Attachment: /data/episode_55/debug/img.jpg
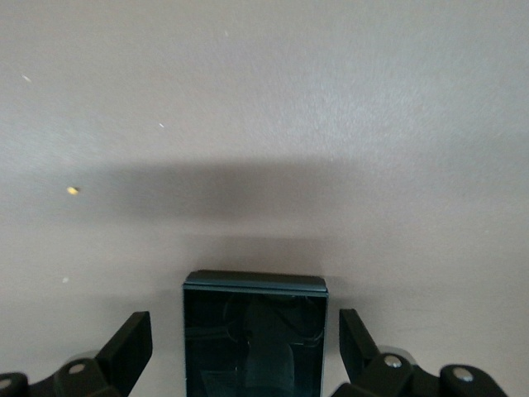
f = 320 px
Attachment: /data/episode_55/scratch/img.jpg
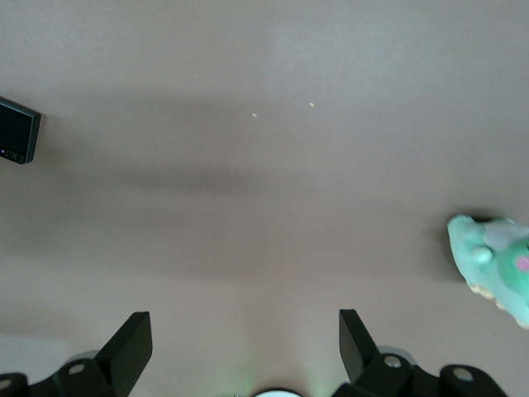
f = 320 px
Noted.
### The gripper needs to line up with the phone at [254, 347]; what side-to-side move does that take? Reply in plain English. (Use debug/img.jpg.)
I'd say 0.5 cm right.

